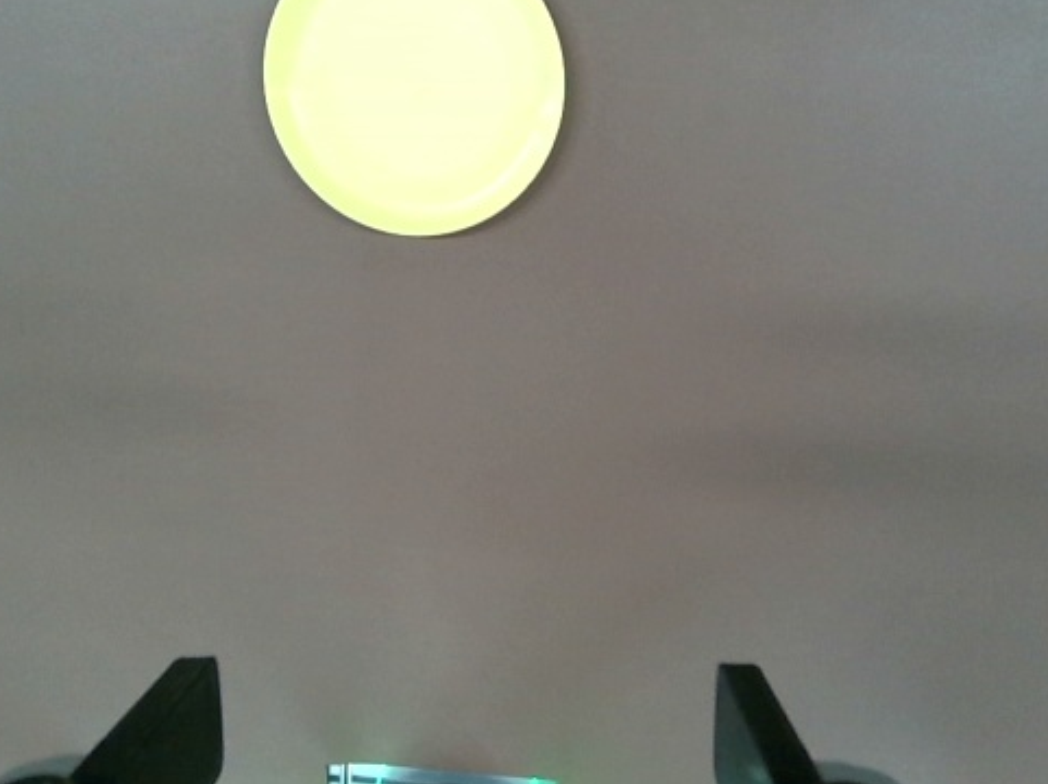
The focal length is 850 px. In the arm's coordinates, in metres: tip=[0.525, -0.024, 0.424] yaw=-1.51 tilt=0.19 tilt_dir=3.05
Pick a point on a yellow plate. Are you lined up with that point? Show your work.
Yellow plate: pixel (412, 46)
Where the gripper would land: (528, 278)
Gap right in the image ≈ -0.070 m
Gap up in the image ≈ 0.147 m
Image right, in the arm's axes = (cos(yaw), sin(yaw)) = (cos(-1.51), sin(-1.51)) = (0.061, -0.998)
Image up, in the arm's axes = (-sin(yaw), cos(yaw)) = (0.998, 0.061)
Move = gap right × image right + gap up × image up = -0.070 × (0.061, -0.998) + 0.147 × (0.998, 0.061) = (0.142, 0.079) m
Goal = tip + move = (0.525, -0.024) + (0.142, 0.079) = (0.667, 0.055) m
Distance to move = √(0.142² + 0.079²) = 0.162 m
Lined up (within 0.02 m)? 0.162 ≥ 0.02, so no
